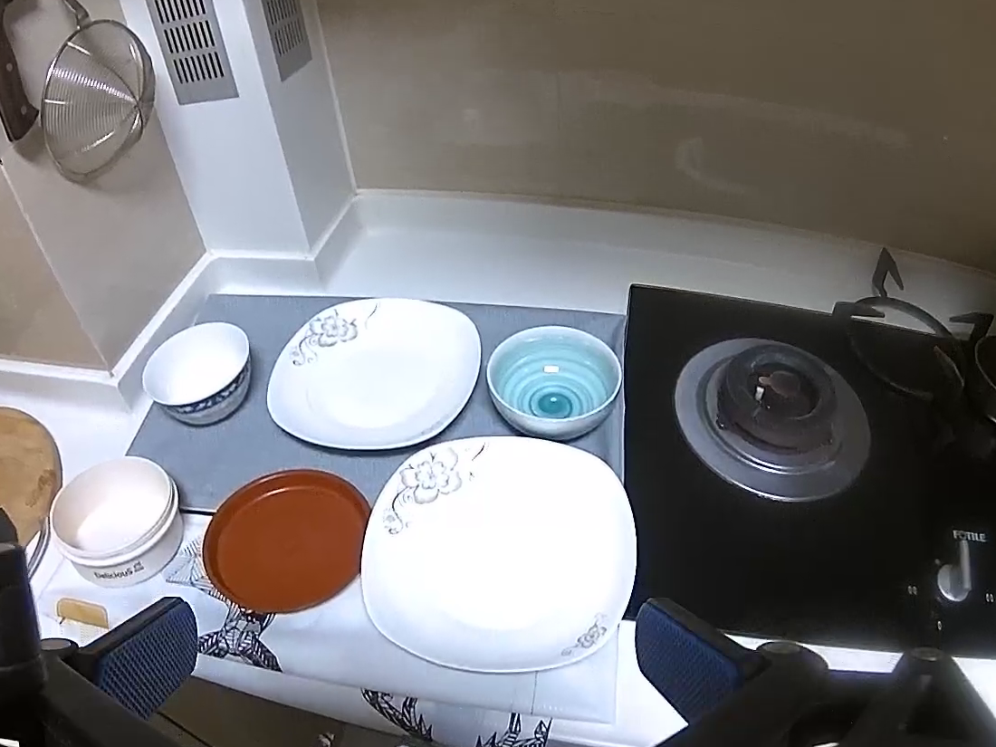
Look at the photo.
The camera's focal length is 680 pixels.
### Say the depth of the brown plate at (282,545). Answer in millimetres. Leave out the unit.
570

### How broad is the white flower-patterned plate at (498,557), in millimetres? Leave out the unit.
217

